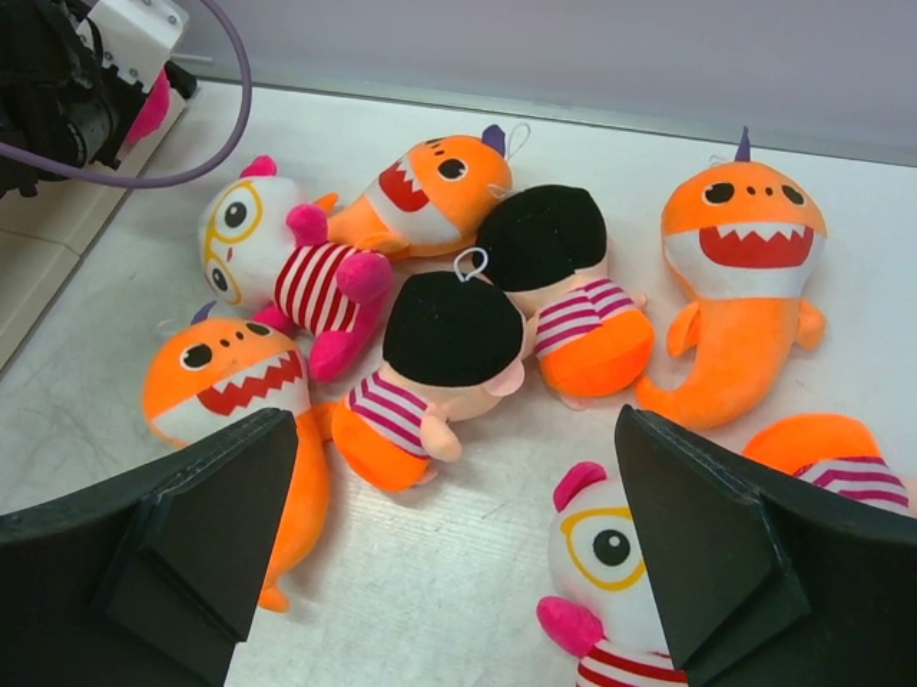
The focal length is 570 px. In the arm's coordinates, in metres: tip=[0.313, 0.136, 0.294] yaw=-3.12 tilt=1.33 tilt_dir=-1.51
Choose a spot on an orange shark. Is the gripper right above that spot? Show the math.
Orange shark: at (742, 229)
Spot straight below the gripper: (516, 546)
Gap right in the picture ≈ 0.175 m
Gap up in the picture ≈ 0.199 m
Picture right, in the arm's axes = (cos(yaw), sin(yaw)) = (cos(-3.12), sin(-3.12)) = (-1.000, -0.022)
Picture up, in the arm's axes = (-sin(yaw), cos(yaw)) = (0.022, -1.000)
Move = gap right * picture right + gap up * picture up = 0.175 * (-1.000, -0.022) + 0.199 * (0.022, -1.000) = (-0.171, -0.203) m
New position = tip + move = (0.313, 0.136) + (-0.171, -0.203) = (0.142, -0.067) m
Length of the move = sqrt((-0.171)^2 + (-0.203)^2) = 0.265 m
Lined up (within 0.02 m)? 0.265 >= 0.02, so no
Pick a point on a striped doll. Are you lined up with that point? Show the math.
Striped doll: at (542, 239)
Spot straight below the gripper: (516, 546)
Gap right in the picture ≈ 0.034 m
Gap up in the picture ≈ 0.208 m
Picture right, in the arm's axes = (cos(yaw), sin(yaw)) = (cos(-3.12), sin(-3.12)) = (-1.000, -0.022)
Picture up, in the arm's axes = (-sin(yaw), cos(yaw)) = (0.022, -1.000)
Move = gap right * picture right + gap up * picture up = 0.034 * (-1.000, -0.022) + 0.208 * (0.022, -1.000) = (-0.029, -0.209) m
New position = tip + move = (0.313, 0.136) + (-0.029, -0.209) = (0.284, -0.073) m
Length of the move = sqrt((-0.029)^2 + (-0.209)^2) = 0.211 m
Lined up (within 0.02 m)? 0.211 >= 0.02, so no
